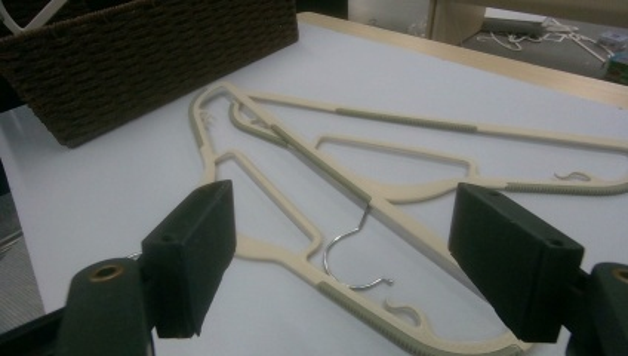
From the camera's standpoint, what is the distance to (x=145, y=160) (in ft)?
1.132

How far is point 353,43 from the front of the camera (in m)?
0.510

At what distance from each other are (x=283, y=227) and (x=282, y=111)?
0.173m

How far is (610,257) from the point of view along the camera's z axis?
215 mm

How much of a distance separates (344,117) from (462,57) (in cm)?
25.5

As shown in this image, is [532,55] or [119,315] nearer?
[119,315]

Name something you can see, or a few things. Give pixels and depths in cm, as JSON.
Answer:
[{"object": "basket", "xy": [148, 60], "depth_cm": 38.9}]

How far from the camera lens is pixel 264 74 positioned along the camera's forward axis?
1.512 feet

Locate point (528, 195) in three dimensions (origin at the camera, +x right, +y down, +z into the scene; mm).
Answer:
(174, 14, 259)

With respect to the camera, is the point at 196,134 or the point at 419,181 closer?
the point at 419,181

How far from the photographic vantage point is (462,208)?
0.298 feet

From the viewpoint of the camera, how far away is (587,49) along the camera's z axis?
5.799 feet

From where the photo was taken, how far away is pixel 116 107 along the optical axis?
1.267ft

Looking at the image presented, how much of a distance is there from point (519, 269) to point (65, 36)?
1.400 feet

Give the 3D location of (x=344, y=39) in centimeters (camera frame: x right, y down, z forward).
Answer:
(5.0, -22.7, 52.6)

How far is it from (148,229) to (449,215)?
0.250 m

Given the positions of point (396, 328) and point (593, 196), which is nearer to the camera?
point (396, 328)

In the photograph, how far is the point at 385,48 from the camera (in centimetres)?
48.6
